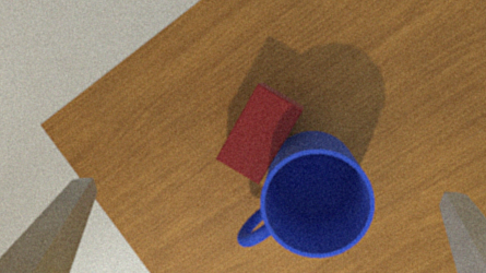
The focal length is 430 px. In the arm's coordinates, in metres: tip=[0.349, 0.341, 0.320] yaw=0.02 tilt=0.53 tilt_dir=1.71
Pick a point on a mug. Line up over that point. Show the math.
Mug: at (312, 199)
Where the gripper would land: (287, 116)
Error right in the picture: about 0.026 m
Error up in the picture: about -0.081 m
Picture right, in the arm's axes = (cos(yaw), sin(yaw)) = (cos(0.02), sin(0.02)) = (1.000, 0.020)
Picture up, in the arm's axes = (-sin(yaw), cos(yaw)) = (-0.020, 1.000)
Move = error right * picture right + error up * picture up = 0.026 * (1.000, 0.020) + (-0.081) * (-0.020, 1.000) = (0.028, -0.080) m
New position = tip + move = (0.349, 0.341) + (0.028, -0.080) = (0.377, 0.261) m
Length of the move = sqrt(0.028^2 + (-0.080)^2) = 0.085 m
Already lined up (within 0.02 m)? 0.085 >= 0.02, so no
